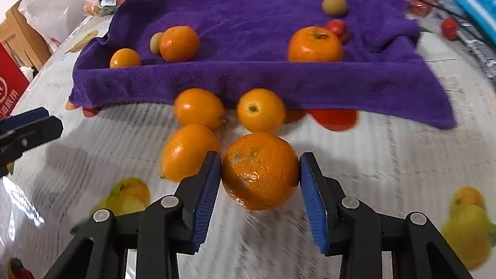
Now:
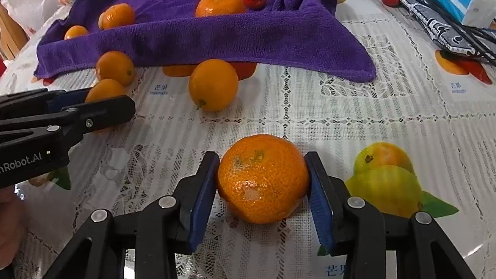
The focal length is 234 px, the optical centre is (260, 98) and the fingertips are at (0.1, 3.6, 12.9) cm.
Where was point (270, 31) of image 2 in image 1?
[379, 82]
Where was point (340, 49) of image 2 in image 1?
[433, 100]
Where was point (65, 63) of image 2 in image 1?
[115, 94]
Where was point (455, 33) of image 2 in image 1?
out of view
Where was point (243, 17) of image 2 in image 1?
[355, 67]
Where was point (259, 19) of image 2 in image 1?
[371, 71]
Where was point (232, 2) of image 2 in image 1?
[333, 44]
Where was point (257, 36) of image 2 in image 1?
[366, 86]
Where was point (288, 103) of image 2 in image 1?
[396, 156]
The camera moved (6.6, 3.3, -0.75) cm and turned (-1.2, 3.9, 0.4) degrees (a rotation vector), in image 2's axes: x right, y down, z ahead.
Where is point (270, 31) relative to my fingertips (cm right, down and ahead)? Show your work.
Match in image 1: (379, 82)
Lens distortion: too large to triangulate
Estimated depth ≈ 16.1 cm
Right of the camera ≈ 0.7 cm
Down from the camera ≈ -4.8 cm
Offset = (right, down, depth) - fingertips = (0.7, -4.8, 16.1) - (0.1, 3.6, 12.9) = (0.6, -8.4, 3.2) cm
Between the fingers? no
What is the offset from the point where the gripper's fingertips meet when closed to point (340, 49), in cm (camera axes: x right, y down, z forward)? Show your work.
Match in image 1: (433, 100)
Lens distortion: too large to triangulate
Estimated depth ≈ 16.0 cm
Right of the camera ≈ 5.8 cm
Down from the camera ≈ -3.5 cm
Offset = (right, down, depth) - fingertips = (5.8, -3.5, 16.0) - (0.1, 3.6, 12.9) = (5.7, -7.1, 3.1) cm
Between the fingers? no
